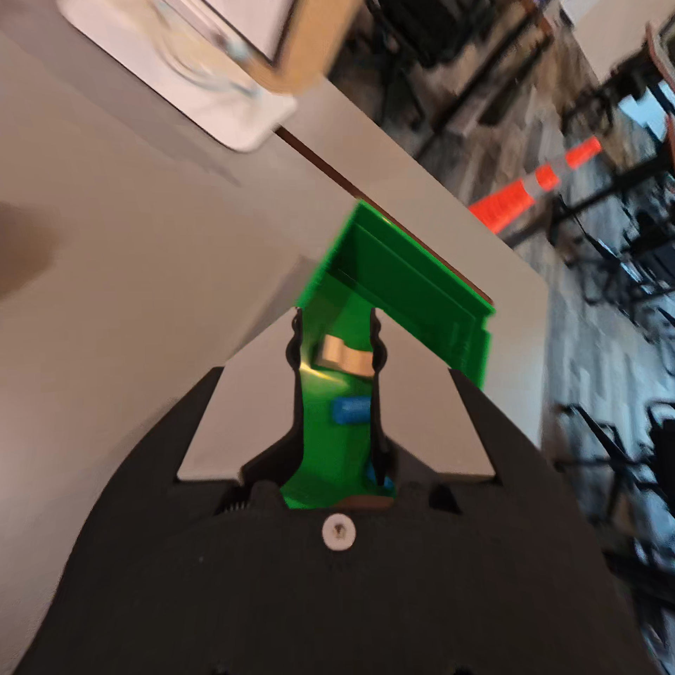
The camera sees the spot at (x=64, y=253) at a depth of 25.7cm.
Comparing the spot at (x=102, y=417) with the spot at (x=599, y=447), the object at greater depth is the spot at (x=599, y=447).
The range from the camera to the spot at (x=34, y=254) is 24.7cm.
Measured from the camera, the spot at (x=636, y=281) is 259.2cm away.
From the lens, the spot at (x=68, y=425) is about 22.9cm away.
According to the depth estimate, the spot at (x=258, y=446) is 6.8cm from the camera.
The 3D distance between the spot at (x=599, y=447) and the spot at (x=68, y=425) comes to 261.8cm.
